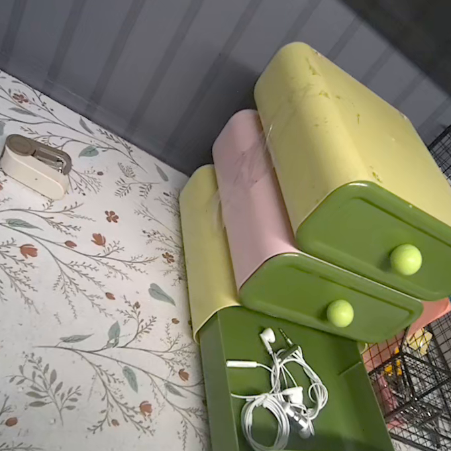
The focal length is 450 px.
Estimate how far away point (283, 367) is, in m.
0.482
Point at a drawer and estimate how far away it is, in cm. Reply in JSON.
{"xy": [377, 216], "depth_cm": 33.3}
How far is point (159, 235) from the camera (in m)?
0.512
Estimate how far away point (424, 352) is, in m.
0.699
